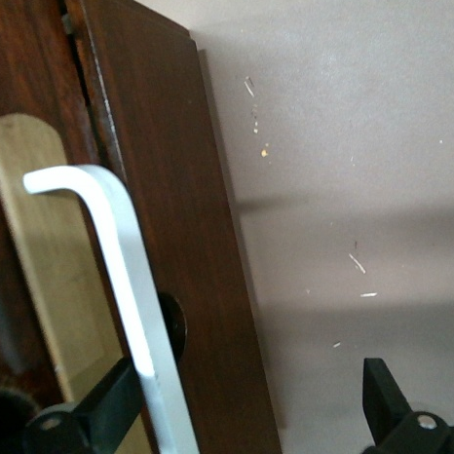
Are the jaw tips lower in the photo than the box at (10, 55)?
Yes.
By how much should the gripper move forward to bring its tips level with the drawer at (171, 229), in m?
Around 0.041 m.
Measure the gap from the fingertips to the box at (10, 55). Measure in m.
Around 0.152 m.
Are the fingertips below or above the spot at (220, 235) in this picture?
Below.
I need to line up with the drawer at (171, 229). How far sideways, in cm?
Left: 4.5 cm.
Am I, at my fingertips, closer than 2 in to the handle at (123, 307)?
No.
